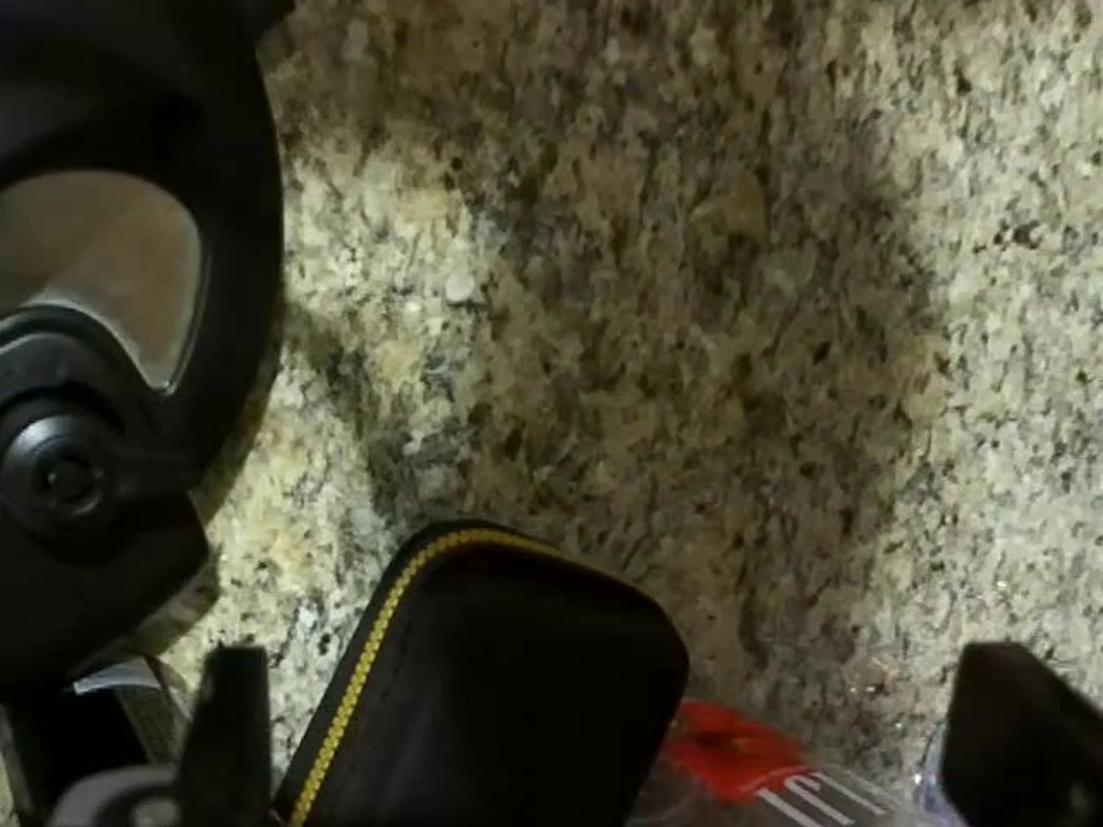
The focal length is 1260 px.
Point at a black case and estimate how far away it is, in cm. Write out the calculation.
Pixel: (505, 690)
Edge pixels: (343, 662), (632, 802)
Apparent span = √((632 - 343)² + (802 - 662)²) = 321 px
Actual span ≈ 9.6 cm
Depth = focal length · actual span / apparent span = 1260 · 9.6 / 321 = 37.7 cm
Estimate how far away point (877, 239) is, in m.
0.418
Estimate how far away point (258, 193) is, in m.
0.299
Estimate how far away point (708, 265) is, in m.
0.396
